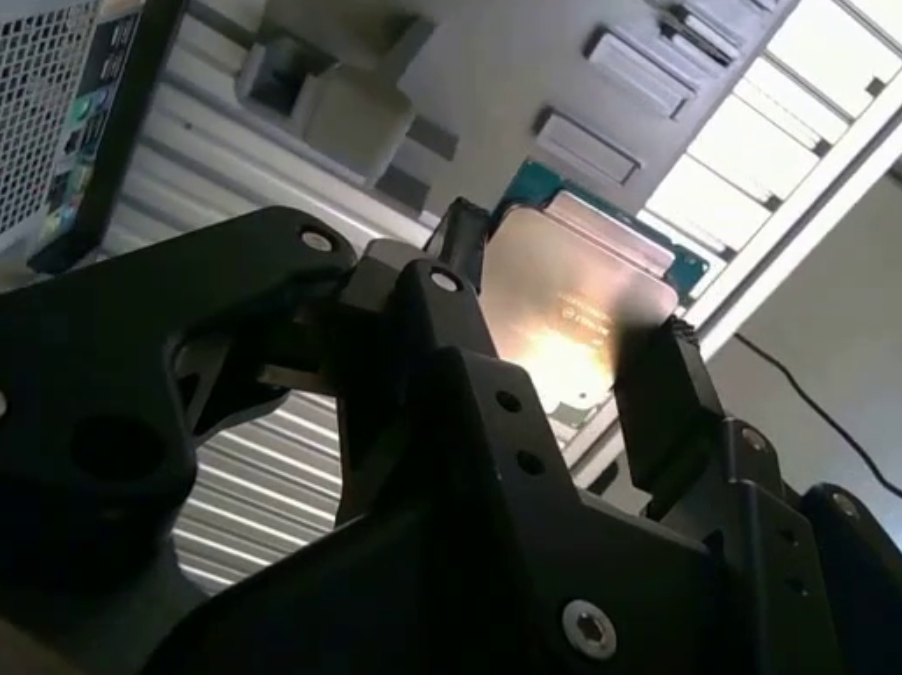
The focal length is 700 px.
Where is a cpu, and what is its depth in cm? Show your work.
Pixel: (572, 305)
Endpoints: (488, 238), (611, 332)
Apparent span = sqrt((611 - 488)**2 + (332 - 238)**2) = 155 px
True span ~ 3.1 cm
Depth = focal length * true span / apparent span = 700 * 3.1 / 155 = 14.0 cm
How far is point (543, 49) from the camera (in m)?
0.347
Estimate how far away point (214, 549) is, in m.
0.554
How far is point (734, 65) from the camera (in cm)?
33.7
